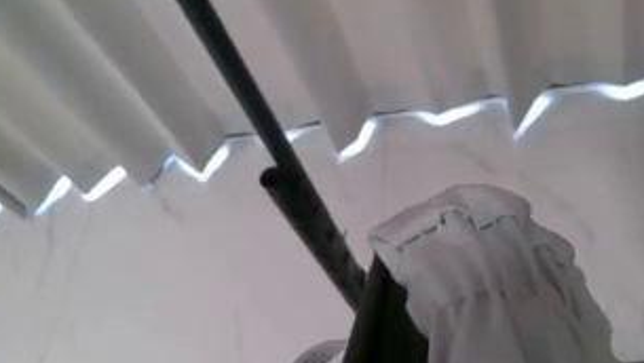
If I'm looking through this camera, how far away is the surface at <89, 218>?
Close to 1.77 meters.
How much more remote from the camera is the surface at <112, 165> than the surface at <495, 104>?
The surface at <112, 165> sits 0.25 meters further back.
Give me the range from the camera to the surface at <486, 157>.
Around 1.49 meters.
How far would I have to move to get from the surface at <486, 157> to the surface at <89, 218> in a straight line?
Close to 0.99 meters.
